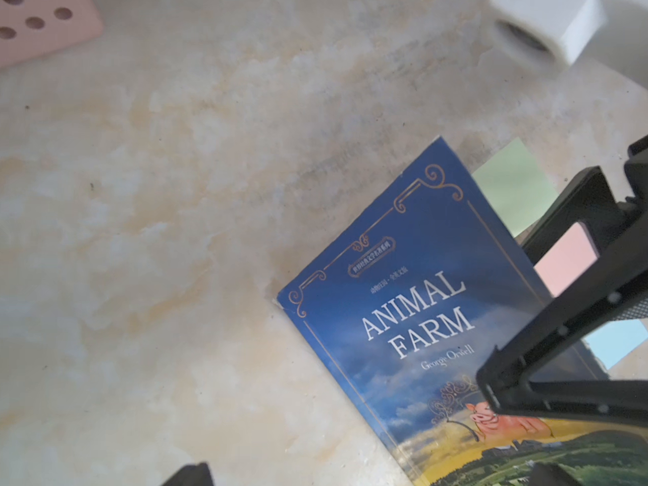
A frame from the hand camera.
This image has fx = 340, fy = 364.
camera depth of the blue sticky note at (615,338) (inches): 10
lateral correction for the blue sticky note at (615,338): right
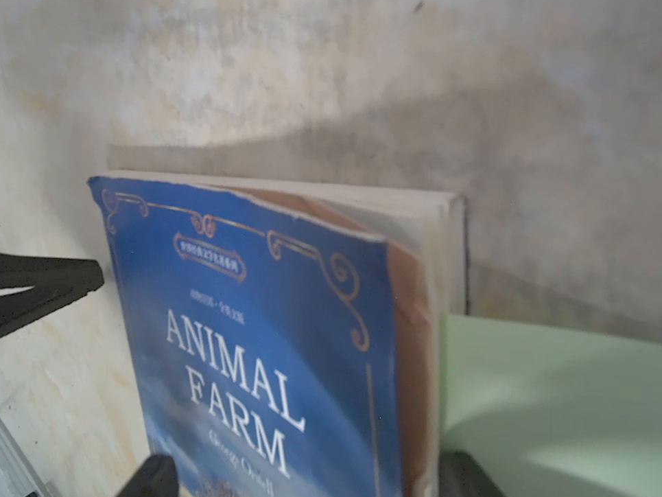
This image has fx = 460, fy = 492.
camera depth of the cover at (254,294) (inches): 5
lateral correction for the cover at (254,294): left
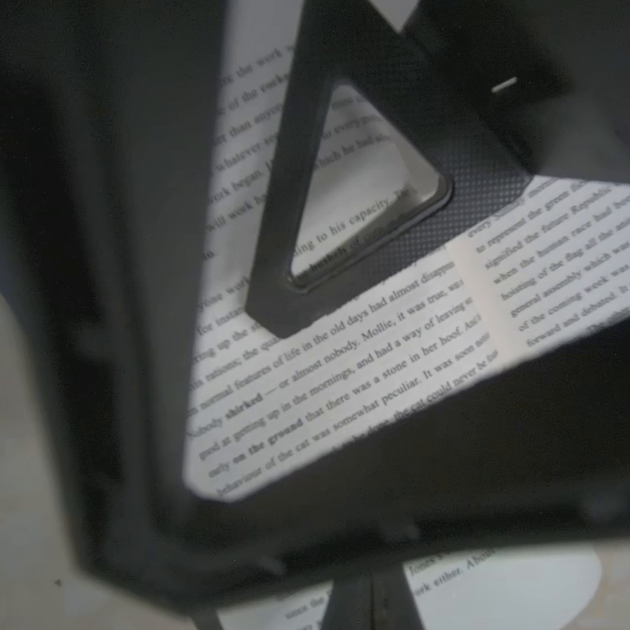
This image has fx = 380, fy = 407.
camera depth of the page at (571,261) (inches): 6
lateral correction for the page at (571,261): right
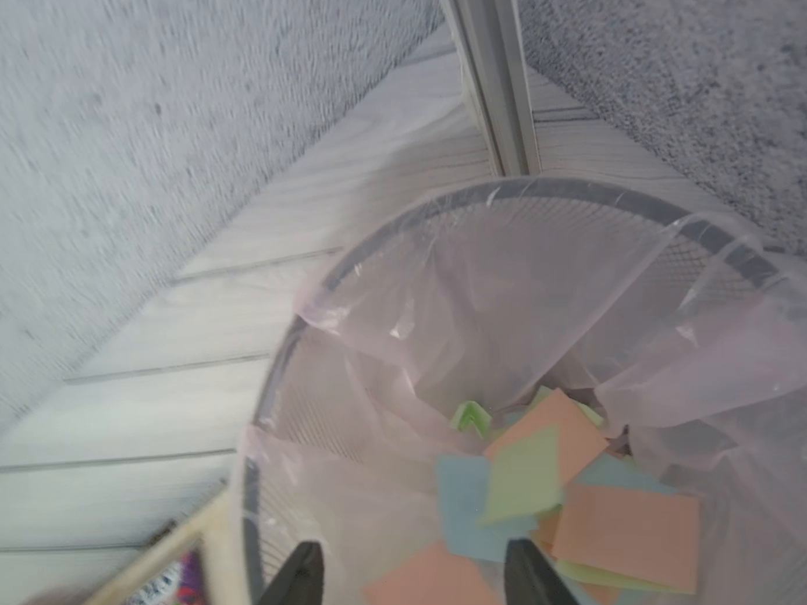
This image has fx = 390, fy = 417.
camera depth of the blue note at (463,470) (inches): 11
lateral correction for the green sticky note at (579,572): right
